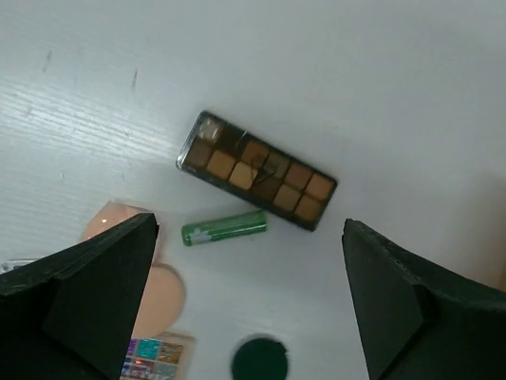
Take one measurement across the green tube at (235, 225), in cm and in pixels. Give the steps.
True size ≈ 7.2 cm
Opposite edges: (182, 236), (267, 220)
Size in the image = √((267 − 182)² + (236 − 220)²) = 86 px
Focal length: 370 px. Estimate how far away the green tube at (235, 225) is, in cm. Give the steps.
Depth = focal length × true size ÷ size in the image = 370 × 7.2 ÷ 86 = 31.0 cm
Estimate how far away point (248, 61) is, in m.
0.318
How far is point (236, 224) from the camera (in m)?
0.314
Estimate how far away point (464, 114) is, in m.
0.361
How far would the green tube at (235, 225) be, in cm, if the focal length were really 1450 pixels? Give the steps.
Depth = focal length × true size ÷ size in the image = 1450 × 7.2 ÷ 86 = 121.4 cm
